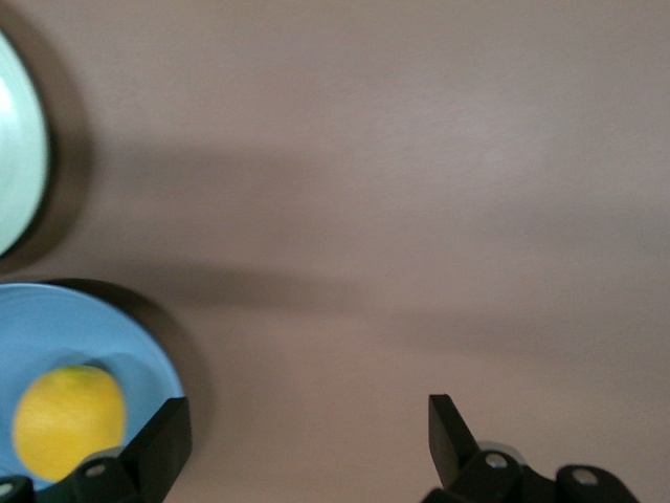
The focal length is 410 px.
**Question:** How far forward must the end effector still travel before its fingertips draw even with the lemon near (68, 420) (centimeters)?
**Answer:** 9.9 cm

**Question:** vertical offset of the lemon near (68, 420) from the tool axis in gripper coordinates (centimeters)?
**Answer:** down by 6.4 cm

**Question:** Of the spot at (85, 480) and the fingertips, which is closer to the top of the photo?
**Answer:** the fingertips

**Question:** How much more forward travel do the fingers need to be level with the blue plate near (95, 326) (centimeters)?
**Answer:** 13.5 cm

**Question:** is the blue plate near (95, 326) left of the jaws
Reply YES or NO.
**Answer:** YES

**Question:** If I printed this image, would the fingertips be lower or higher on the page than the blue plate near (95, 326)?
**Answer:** lower

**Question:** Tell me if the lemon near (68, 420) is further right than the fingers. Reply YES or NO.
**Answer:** NO

